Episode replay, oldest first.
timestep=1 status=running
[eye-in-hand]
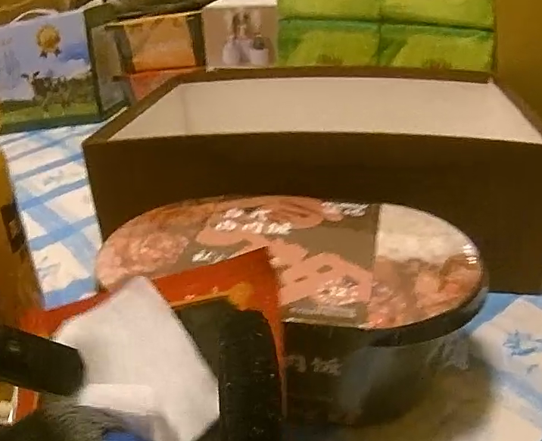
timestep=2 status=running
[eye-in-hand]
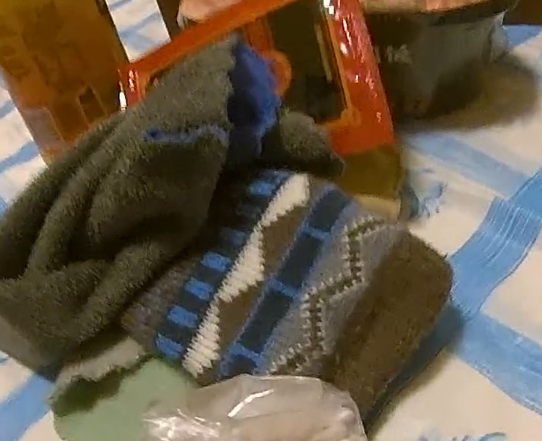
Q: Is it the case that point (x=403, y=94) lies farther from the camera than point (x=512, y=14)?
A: no
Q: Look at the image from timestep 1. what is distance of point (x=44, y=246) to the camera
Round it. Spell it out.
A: fifty-two centimetres
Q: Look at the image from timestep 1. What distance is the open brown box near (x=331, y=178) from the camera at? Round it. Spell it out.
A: thirty-eight centimetres
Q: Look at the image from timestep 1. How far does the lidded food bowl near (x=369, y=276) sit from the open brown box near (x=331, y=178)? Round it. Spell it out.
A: twelve centimetres
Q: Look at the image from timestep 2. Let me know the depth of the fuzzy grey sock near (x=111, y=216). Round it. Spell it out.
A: twenty-two centimetres
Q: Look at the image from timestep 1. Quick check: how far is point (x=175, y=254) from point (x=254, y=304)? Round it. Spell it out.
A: eight centimetres
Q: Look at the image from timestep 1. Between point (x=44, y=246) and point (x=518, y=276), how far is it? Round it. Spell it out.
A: forty-two centimetres
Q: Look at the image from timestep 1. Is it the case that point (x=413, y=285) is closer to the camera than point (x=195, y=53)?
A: yes
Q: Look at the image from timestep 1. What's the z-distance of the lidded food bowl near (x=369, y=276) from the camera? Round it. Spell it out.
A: twenty-seven centimetres
